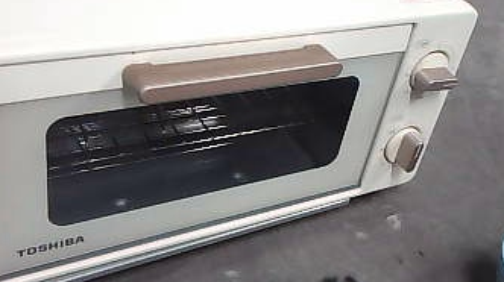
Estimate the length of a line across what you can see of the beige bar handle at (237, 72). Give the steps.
Physical size ~ 13.6 cm
Edge pixels: (125, 85), (339, 62)
Apparent size = sqrt((339 - 125)**2 + (85 - 62)**2) = 215 px
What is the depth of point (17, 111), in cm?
37.1
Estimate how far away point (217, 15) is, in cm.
43.2
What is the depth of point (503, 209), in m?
0.69
